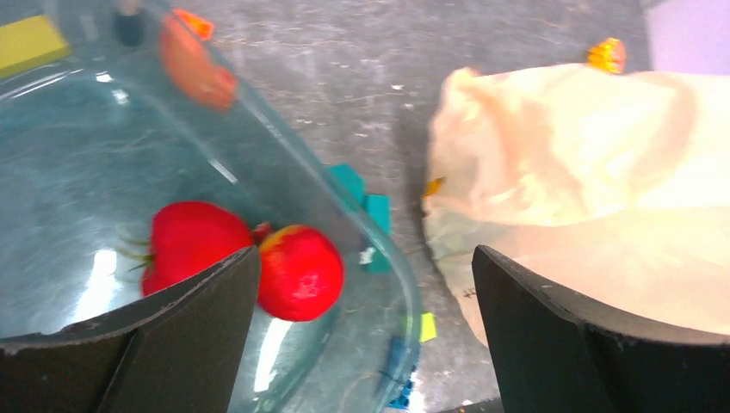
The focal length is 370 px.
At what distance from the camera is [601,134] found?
241mm

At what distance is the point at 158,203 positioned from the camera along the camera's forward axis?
290 mm

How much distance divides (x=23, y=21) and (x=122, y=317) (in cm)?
29.2

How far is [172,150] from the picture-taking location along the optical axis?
0.982 ft

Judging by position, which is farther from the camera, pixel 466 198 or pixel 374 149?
pixel 374 149

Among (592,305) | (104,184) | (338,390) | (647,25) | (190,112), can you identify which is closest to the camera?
(592,305)

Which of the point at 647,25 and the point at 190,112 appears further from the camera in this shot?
the point at 647,25

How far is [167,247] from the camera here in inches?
8.89

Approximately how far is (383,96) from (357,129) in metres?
0.053

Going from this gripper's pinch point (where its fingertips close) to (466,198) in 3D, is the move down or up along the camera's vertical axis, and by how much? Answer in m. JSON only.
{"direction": "up", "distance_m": 0.026}

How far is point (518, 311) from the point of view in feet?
0.337

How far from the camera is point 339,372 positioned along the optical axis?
0.345 metres

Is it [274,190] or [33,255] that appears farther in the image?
[274,190]

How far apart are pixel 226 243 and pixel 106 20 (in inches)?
7.54

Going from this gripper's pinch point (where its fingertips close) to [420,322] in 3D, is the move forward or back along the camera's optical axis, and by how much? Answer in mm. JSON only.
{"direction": "forward", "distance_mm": 140}

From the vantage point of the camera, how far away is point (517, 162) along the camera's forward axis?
0.868 ft

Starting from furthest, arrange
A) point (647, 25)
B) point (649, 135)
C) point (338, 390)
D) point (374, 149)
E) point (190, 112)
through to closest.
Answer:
point (647, 25), point (374, 149), point (338, 390), point (190, 112), point (649, 135)

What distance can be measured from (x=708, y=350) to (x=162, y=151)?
0.331 metres

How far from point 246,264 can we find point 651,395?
11.4 cm

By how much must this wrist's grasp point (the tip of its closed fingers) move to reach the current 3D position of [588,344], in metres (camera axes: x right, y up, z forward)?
(0.043, -0.008, -0.079)

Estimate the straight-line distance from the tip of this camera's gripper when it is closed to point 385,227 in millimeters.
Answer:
224

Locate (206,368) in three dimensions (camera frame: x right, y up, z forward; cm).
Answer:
(-4.4, -4.3, 9.9)

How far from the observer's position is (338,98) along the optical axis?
1.242 feet

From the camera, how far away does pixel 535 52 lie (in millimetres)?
546

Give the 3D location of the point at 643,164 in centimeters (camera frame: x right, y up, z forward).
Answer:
(17.5, 2.8, 23.7)

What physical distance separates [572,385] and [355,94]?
354mm

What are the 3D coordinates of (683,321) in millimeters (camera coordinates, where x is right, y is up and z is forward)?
(199, -72, 236)
